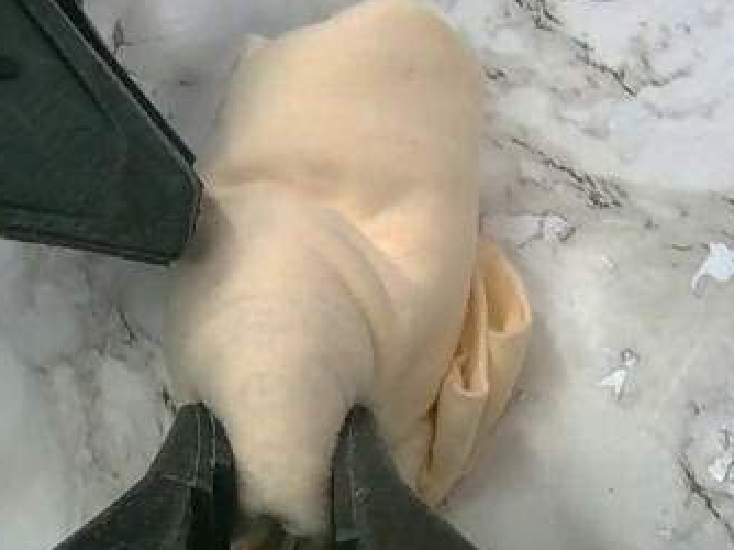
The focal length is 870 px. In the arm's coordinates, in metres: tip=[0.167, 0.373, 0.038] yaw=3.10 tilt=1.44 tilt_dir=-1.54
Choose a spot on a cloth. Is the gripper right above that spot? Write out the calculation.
Cloth: pixel (337, 284)
Where the gripper would land: (294, 431)
Gap right in the image ≈ 0.019 m
Gap up in the image ≈ 0.013 m
Image right, in the arm's axes = (cos(yaw), sin(yaw)) = (cos(3.10), sin(3.10)) = (-0.999, 0.042)
Image up, in the arm's axes = (-sin(yaw), cos(yaw)) = (-0.042, -0.999)
Move = gap right * image right + gap up * image up = 0.019 * (-0.999, 0.042) + 0.013 * (-0.042, -0.999) = (-0.020, -0.012) m
Goal = tip + move = (0.167, 0.373) + (-0.020, -0.012) = (0.147, 0.361) m
Length of the move = sqrt((-0.020)^2 + (-0.012)^2) = 0.023 m
Lined up (within 0.02 m)? 0.023 >= 0.02, so no
